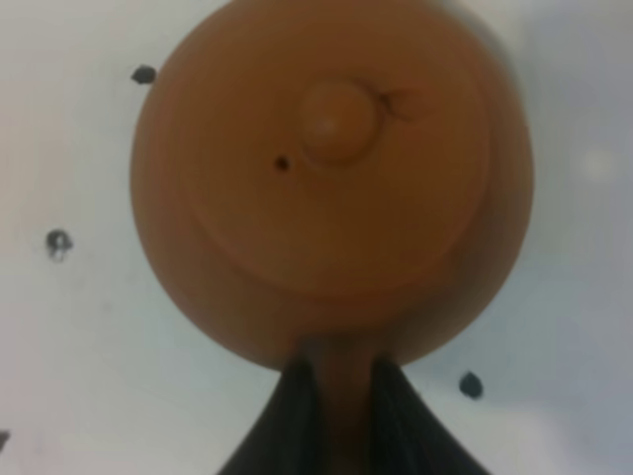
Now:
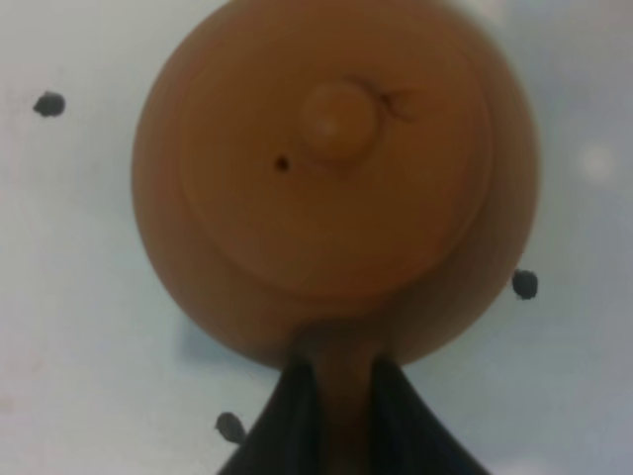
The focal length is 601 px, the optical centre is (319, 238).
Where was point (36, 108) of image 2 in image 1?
[133, 77]
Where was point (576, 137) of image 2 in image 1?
[554, 106]
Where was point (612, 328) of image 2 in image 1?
[581, 253]
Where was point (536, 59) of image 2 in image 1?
[524, 46]
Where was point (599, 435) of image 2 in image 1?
[571, 336]
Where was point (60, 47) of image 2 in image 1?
[153, 31]
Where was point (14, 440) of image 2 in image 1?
[111, 333]
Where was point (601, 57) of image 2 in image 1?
[575, 45]
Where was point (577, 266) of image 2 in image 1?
[554, 205]
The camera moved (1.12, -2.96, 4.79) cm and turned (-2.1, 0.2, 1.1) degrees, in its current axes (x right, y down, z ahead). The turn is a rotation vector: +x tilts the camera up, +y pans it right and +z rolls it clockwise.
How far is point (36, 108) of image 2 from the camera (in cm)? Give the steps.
Match in image 1: (133, 77)
Lens distortion: small
With the camera's turn undone = (133, 77) rotated by (2.1, -0.2, -1.1) degrees = (125, 57)
Parallax in x = 125 − 36 = 89 px
Pixels from centre = 125 − 319 = -194 px
Depth = (focal length × move right − pixels from centre × move ahead) / parallax = (601 × 1.12 − (-194) × 4.79) / 89 = (673.12 − (-929.26)) / 89 = 1602.38 / 89 = 18.0 cm
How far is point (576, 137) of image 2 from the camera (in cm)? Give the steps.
Match in image 1: (554, 106)
Lens distortion: small
With the camera's turn undone = (554, 106) rotated by (2.1, -0.2, -1.1) degrees = (551, 78)
Parallax in y = 78 − 137 = -59 px
Pixels from centre = 78 − 238 = -160 px
Depth = (focal length × move down − pixels from centre × move ahead) / parallax = (601 × (-2.96) − (-160) × 4.79) / (-59) = (-1778.96 − (-766.4)) / (-59) = -1012.56 / (-59) = 17.2 cm
